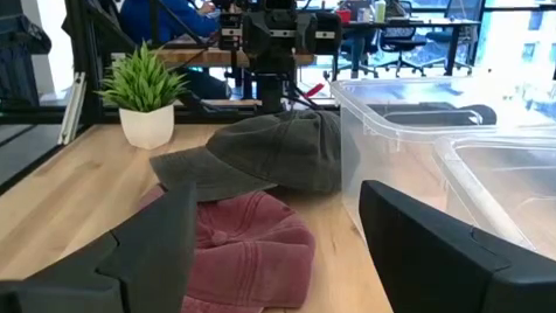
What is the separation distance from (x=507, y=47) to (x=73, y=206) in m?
4.66

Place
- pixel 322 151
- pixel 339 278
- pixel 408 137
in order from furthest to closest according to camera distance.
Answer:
pixel 322 151 > pixel 339 278 > pixel 408 137

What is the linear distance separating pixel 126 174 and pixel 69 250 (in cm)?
17.9

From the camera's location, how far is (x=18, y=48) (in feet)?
2.70

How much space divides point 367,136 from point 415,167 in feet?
0.21

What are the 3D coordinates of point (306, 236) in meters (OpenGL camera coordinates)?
(0.026, -0.075, -0.364)

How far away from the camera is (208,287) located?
32.8 cm

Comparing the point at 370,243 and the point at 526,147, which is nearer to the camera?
the point at 370,243

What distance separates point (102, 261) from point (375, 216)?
0.07 metres

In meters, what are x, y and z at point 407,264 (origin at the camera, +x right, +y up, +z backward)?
(0.028, -0.024, -0.087)

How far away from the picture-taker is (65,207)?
0.46 metres

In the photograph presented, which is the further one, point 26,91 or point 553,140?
point 26,91

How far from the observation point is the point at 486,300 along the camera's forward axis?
0.210ft

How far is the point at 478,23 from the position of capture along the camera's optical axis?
390.1 cm

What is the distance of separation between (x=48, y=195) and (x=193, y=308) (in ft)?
0.97

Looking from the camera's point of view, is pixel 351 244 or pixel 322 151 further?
pixel 322 151

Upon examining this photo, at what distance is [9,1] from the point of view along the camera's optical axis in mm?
2820

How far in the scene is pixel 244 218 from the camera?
416 millimetres

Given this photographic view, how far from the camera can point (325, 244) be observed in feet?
1.33

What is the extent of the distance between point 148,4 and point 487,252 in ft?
6.71

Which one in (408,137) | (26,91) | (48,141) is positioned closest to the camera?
(408,137)

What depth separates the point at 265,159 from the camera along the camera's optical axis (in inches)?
18.09

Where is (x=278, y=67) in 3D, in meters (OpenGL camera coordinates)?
(0.000, 0.168, -0.709)
